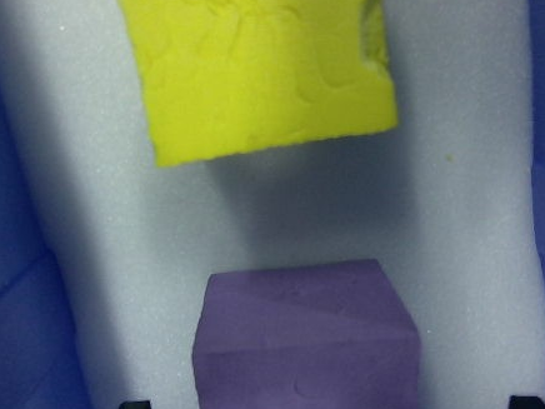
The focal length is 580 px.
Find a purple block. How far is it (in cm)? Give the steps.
Location: (309, 385)
Endpoints: (195, 386), (418, 382)
Apparent span = sqrt((418 - 195)^2 + (386 - 382)^2) = 223 px
Actual span: about 5.8 cm
Distance = focal length * actual span / apparent span = 580 * 5.8 / 223 = 15.1 cm
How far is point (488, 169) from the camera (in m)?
0.200
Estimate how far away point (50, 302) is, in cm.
19.8
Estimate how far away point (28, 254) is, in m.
0.191
